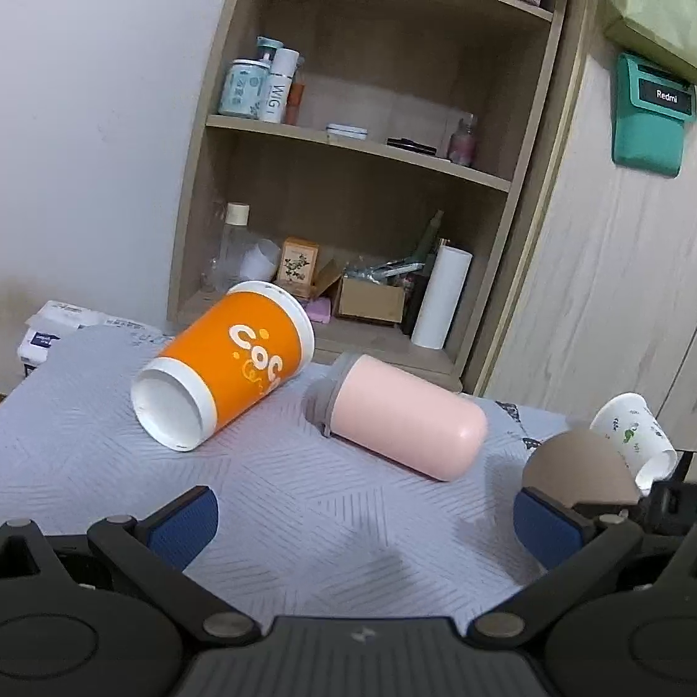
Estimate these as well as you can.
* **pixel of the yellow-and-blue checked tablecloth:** not in the image
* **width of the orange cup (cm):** 6.9
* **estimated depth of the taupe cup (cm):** 27.6
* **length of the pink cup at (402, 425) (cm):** 12.4
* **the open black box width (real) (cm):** not in frame
